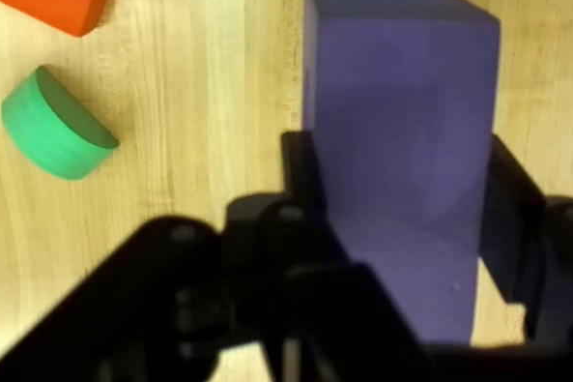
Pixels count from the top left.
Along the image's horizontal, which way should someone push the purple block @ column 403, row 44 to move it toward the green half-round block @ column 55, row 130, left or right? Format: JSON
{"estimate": "left"}
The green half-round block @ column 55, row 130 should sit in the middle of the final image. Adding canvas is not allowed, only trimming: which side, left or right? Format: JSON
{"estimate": "right"}
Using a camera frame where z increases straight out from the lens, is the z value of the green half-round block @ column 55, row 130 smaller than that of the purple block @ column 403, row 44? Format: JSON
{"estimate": "no"}
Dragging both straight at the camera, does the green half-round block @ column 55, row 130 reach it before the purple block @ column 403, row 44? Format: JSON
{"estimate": "no"}
